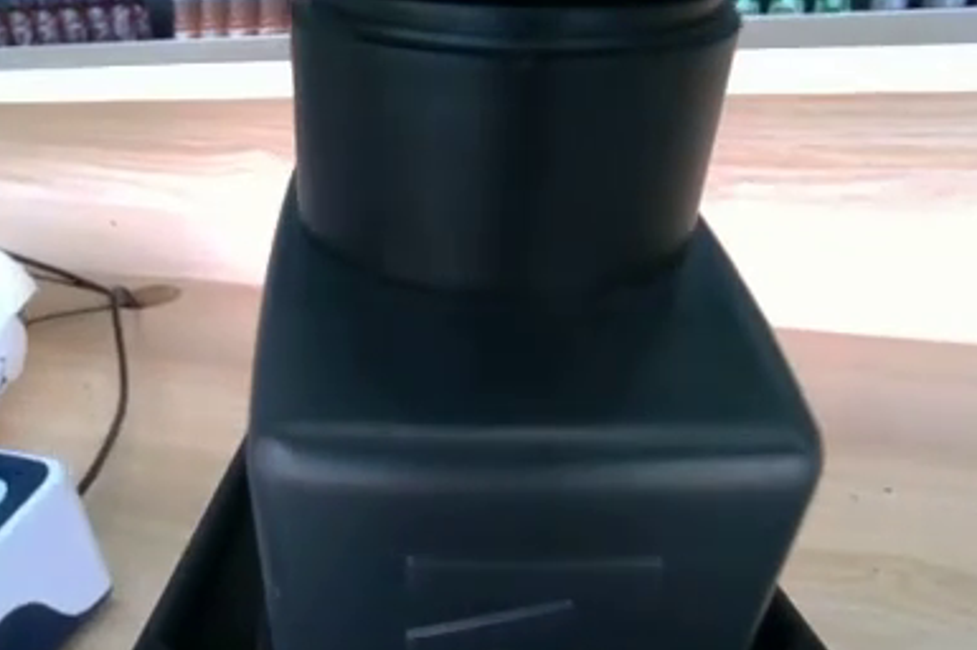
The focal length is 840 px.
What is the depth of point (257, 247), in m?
0.652
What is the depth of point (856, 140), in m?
0.458
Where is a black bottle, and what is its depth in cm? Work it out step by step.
Location: (536, 445)
Endpoints: (255, 391), (798, 391)
Apparent span = 798 - 255 = 543 px
Real span ≈ 3.6 cm
Depth = focal length * real span / apparent span = 840 * 3.6 / 543 = 5.6 cm
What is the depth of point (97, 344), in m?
0.595
